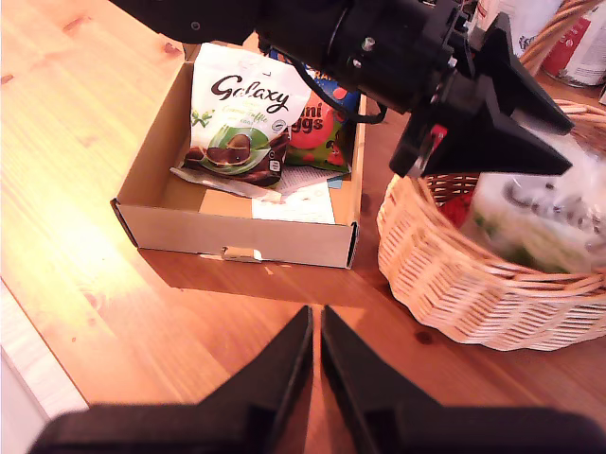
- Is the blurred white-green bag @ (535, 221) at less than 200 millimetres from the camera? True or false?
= false
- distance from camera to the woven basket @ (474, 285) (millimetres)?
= 270
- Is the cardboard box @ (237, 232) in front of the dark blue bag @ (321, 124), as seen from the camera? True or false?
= true
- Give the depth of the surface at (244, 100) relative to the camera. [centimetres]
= 41.1
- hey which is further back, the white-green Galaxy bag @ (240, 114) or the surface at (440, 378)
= white-green Galaxy bag @ (240, 114)
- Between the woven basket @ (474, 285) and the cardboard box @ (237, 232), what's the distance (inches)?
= 7.3
